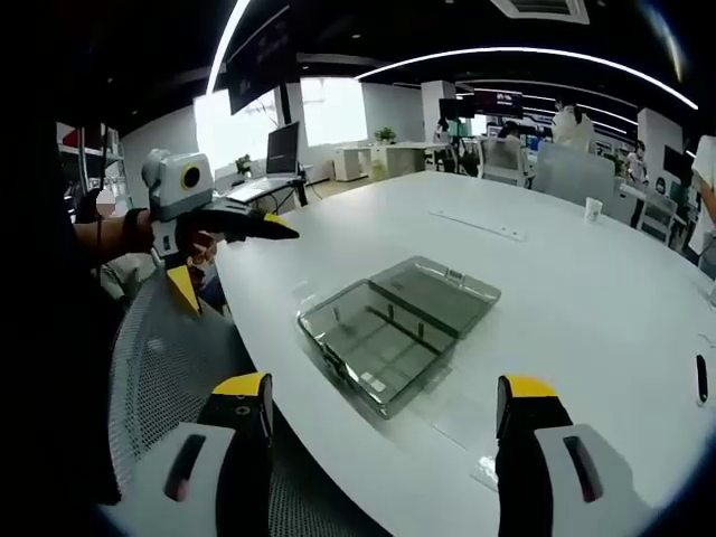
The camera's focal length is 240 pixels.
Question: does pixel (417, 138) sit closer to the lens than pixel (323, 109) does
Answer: No.

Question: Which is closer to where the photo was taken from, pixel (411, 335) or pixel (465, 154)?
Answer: Pixel (411, 335).

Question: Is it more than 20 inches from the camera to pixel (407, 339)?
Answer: No.

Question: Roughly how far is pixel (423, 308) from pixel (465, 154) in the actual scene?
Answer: Around 180.1 inches.

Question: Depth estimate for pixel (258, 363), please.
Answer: Around 10.9 inches.

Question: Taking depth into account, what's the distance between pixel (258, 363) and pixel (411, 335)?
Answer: Around 8.3 inches.

